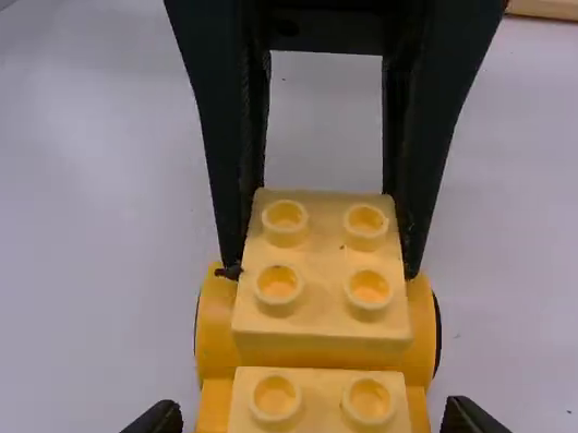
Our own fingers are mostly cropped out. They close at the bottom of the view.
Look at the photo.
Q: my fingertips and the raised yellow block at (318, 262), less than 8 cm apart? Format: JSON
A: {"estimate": true}
